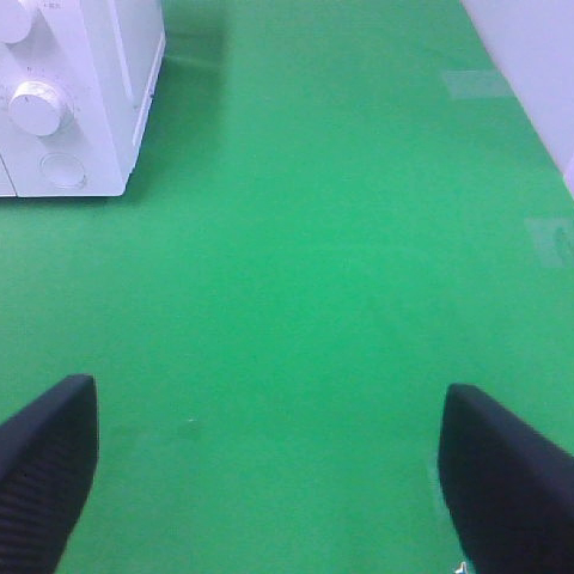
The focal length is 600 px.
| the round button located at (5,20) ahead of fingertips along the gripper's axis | 0.32 m |
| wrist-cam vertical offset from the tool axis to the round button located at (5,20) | 0.08 m up |
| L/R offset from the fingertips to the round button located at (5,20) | 0.17 m left |
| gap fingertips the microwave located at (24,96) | 0.38 m |
